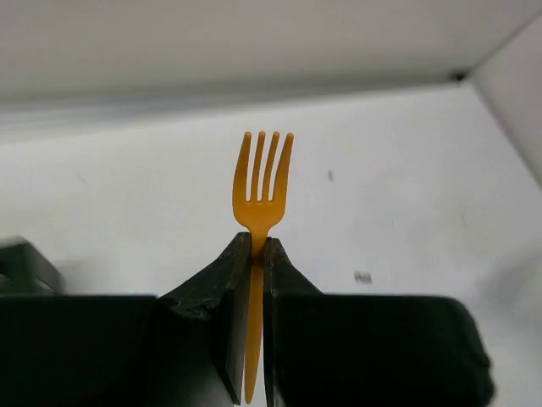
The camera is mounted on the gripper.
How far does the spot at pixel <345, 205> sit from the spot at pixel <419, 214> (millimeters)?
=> They're about 153 mm apart.
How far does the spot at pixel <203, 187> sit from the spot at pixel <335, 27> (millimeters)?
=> They're about 310 mm apart.
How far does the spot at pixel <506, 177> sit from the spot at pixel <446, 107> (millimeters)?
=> They're about 205 mm apart.
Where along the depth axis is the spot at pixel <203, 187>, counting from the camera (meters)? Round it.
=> Approximately 0.47 m.
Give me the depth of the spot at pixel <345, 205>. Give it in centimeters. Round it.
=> 54 cm or so.
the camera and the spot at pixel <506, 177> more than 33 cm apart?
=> yes
